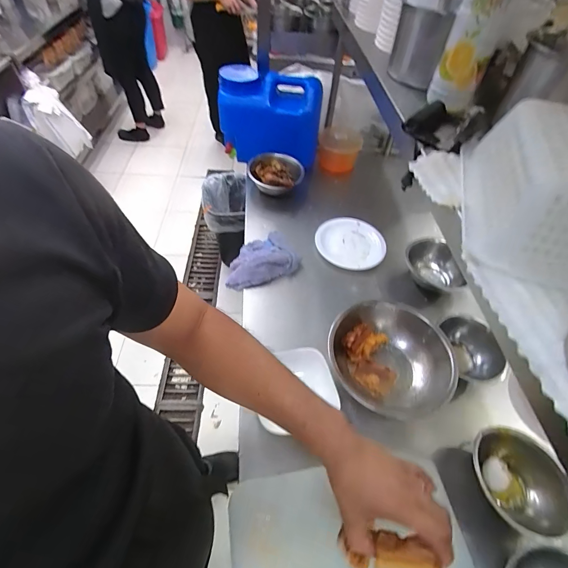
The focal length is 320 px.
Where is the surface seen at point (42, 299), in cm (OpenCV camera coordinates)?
(-15.3, 0.9, 20.6)

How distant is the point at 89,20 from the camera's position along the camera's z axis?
6.674 ft

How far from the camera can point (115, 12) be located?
184.3 centimetres

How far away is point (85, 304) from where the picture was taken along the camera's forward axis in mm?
239

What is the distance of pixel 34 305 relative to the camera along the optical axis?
0.201 m

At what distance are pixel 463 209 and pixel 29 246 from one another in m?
0.376

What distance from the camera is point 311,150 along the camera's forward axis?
1.009 m

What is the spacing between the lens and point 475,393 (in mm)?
645

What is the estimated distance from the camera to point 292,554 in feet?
1.535

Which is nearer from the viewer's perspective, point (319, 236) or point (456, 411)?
point (456, 411)

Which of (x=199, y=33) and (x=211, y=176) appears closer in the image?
(x=211, y=176)

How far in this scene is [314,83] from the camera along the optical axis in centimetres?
89.4

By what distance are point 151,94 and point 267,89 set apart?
73.77 inches

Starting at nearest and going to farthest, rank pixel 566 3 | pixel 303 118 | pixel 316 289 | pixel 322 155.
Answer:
pixel 566 3
pixel 316 289
pixel 303 118
pixel 322 155

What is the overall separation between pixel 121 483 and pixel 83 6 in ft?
9.222

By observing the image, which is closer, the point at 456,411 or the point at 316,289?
the point at 456,411

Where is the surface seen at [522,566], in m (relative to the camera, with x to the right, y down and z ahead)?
(0.349, 0.413, 0.473)

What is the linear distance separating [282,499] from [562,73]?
2.193 ft

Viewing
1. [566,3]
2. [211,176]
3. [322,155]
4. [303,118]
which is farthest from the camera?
[211,176]

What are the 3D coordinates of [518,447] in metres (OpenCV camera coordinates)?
(0.393, 0.273, 0.543)

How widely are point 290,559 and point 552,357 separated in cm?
45.2

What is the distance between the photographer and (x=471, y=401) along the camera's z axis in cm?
64.7

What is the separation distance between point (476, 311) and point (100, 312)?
727mm
